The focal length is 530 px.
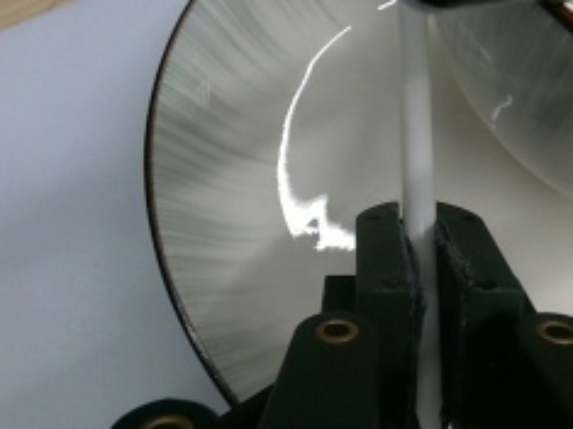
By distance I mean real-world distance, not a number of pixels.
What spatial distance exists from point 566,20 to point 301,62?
0.274ft

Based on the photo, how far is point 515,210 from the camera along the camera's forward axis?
0.124 metres

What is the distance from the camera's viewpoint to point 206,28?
12.5 cm

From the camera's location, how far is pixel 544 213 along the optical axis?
12.3 cm

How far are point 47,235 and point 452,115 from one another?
10.6cm

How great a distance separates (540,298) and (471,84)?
0.181 ft

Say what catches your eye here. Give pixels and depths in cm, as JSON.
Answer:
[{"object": "white spoon", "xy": [418, 130], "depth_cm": 10.0}]

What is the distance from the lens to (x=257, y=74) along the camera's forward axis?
133 millimetres

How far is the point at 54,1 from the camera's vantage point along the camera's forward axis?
0.551 ft

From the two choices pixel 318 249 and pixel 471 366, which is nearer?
pixel 471 366

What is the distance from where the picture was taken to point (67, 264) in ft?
0.448

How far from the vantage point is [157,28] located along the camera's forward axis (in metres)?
0.161

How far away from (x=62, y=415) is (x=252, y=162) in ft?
0.228

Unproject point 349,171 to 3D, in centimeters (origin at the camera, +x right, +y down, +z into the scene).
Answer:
(1.6, -1.1, 13.2)

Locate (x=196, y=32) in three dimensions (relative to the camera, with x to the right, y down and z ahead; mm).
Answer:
(-20, -41, 123)

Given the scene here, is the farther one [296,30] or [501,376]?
[296,30]

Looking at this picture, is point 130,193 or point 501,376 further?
point 130,193

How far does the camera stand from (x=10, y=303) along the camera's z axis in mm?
134
